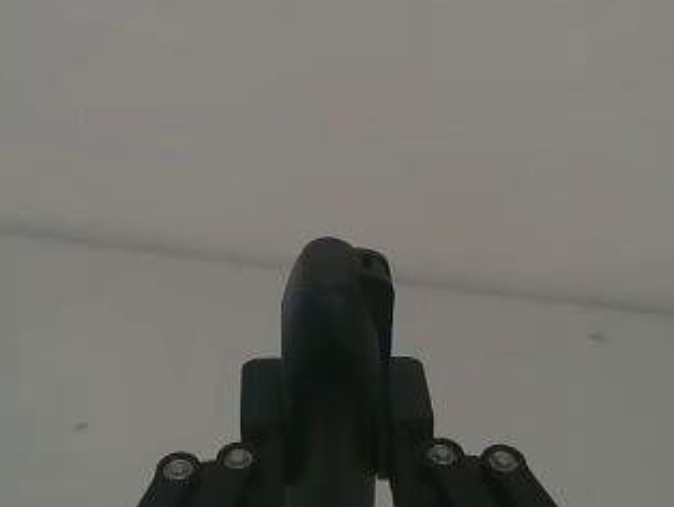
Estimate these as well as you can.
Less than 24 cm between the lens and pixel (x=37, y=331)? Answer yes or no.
no
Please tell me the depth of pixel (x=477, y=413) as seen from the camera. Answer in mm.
505 mm
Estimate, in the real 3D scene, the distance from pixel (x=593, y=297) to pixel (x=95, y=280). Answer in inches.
14.0 in
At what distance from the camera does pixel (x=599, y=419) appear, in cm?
50.8 cm
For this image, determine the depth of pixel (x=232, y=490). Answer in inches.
5.6 in
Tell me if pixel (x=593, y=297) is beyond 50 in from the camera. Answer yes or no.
no
